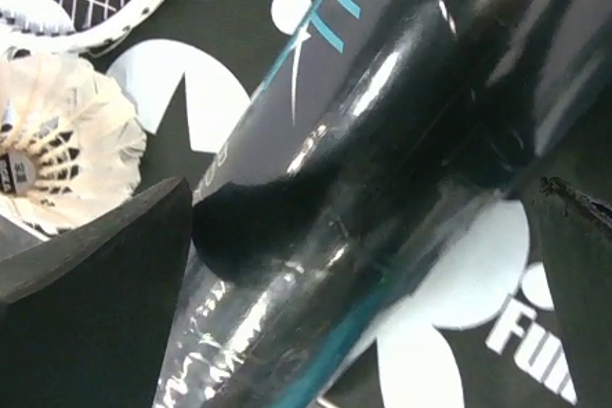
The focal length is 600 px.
Shifting the gripper to the camera's right: is that moving closer to the shuttlecock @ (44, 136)?
no
In the camera image, with column numbers increasing rightward, does the shuttlecock have a smaller or larger column number than the gripper?
smaller
